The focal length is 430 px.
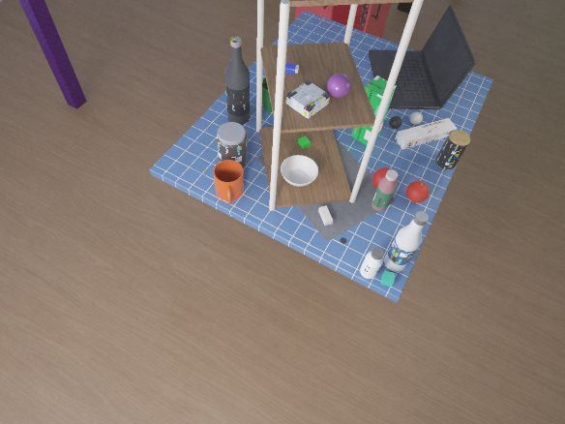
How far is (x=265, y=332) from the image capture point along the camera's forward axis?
5.987 ft

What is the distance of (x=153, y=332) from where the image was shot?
1.798 m

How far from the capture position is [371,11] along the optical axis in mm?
2207

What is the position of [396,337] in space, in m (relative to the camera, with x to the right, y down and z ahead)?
(0.484, 0.533, 1.846)

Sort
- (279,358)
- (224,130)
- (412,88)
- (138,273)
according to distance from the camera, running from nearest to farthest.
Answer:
(224,130) < (412,88) < (279,358) < (138,273)

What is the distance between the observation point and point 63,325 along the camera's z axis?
5.879 ft

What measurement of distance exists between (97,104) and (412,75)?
1.814 meters

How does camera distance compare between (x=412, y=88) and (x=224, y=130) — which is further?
(x=412, y=88)

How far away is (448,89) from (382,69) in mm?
266

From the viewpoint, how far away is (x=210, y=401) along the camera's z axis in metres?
1.666

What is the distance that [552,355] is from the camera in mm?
1841

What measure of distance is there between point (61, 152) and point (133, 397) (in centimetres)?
135.7

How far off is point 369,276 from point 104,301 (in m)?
1.246

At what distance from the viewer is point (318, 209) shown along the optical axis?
126.3cm

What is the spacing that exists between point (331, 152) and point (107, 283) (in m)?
1.180

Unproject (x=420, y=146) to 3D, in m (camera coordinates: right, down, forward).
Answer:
(0.459, -0.217, 1.436)

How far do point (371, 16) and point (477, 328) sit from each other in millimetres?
1616

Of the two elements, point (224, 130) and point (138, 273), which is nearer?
point (224, 130)

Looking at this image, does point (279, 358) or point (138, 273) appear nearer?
point (279, 358)

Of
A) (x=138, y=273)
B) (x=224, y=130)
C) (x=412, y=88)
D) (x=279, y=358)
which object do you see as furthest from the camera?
(x=138, y=273)

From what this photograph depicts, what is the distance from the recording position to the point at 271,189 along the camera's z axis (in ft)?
3.861

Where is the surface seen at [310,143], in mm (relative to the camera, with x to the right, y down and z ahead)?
(89, -219, 1385)

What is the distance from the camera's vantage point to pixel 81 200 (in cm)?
213.5
